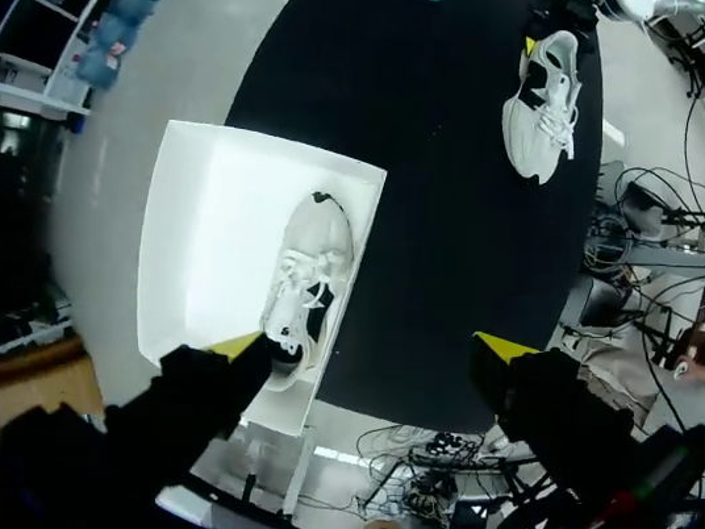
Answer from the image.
### how far is pixel <401, 90> from the boxed shoe at <301, 273> in real life
Answer in cm. Reply in plain English.
Best guess: 32.7 cm.

### Given 19 cm, is pixel <483, 219> nearer the camera than that?
no

### Distance of the boxed shoe at <301, 273> from the lens in cm? Reply in plain English.
I'd estimate 36.1 cm.

### Pixel <493, 395> — depth in cm? Reply in plain English.
8.4 cm, roughly.

### Report the depth value at pixel <221, 78>. Answer in cm. Reply in plain English.
110.4 cm or so.

